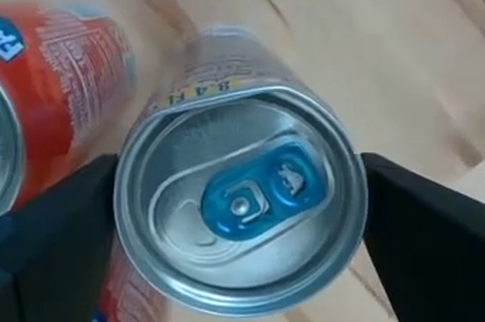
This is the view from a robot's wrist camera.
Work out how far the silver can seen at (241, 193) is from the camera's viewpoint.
about 9.4 centimeters
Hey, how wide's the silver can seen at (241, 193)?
about 5.3 centimeters
